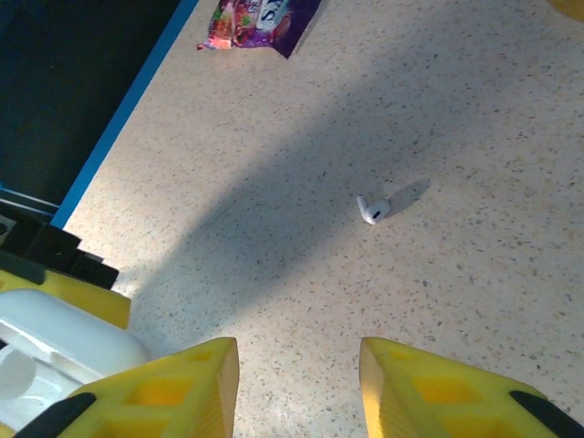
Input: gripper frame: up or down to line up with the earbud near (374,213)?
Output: down
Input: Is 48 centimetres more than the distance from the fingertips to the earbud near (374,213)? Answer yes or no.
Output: yes
